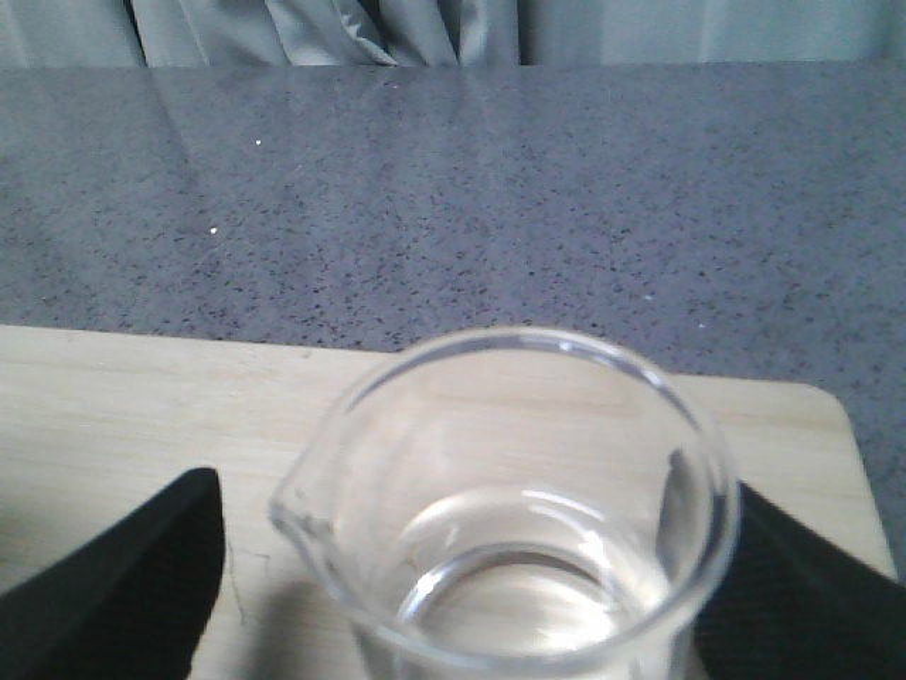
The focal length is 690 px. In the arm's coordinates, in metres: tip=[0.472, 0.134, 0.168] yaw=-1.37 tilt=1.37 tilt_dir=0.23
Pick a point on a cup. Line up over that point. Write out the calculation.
Cup: pixel (514, 503)
Where the gripper would land: (476, 594)
Gap right in the picture ≈ 0.009 m
Gap up in the picture ≈ 0.019 m
Picture right, in the arm's axes = (cos(yaw), sin(yaw)) = (cos(-1.37), sin(-1.37)) = (0.199, -0.980)
Picture up, in the arm's axes = (-sin(yaw), cos(yaw)) = (0.980, 0.199)
Move = gap right × picture right + gap up × picture up = 0.009 × (0.199, -0.980) + 0.019 × (0.980, 0.199) = (0.020, -0.005) m
Target = tip + move = (0.472, 0.134) + (0.020, -0.005) = (0.492, 0.129) m
Length of the move = √(0.020² + (-0.005)²) = 0.021 m
Already lined up (within 0.02 m)? 0.021 ≥ 0.02, so no
